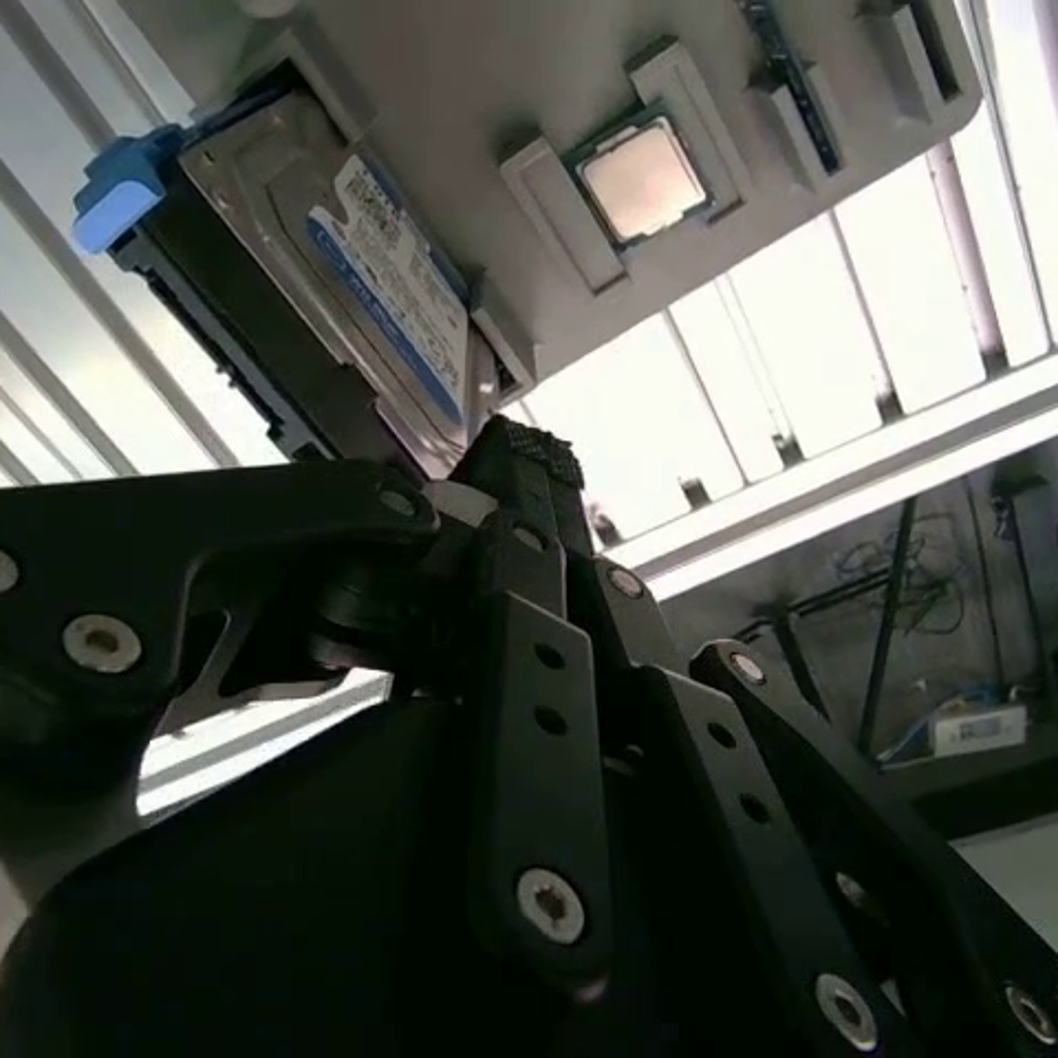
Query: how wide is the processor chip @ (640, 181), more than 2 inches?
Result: Nope.
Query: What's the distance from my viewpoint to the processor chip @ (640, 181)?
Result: 10.9 inches.
